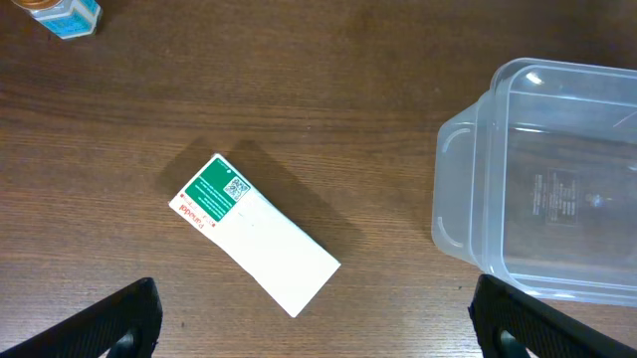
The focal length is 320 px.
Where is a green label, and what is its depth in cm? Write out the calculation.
Pixel: (217, 189)
Edge pixels: (201, 206), (234, 171)
Span in pixels = sqrt((234 - 201)^2 + (206 - 171)^2) = 48 px
Actual span: about 3.3 cm
Distance from the camera = focal length * actual span / span in pixels = 320 * 3.3 / 48 = 22.0 cm
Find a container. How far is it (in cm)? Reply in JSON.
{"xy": [535, 185], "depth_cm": 27.9}
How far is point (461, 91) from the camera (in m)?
0.283
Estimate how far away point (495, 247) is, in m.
0.170
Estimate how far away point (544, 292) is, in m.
0.183
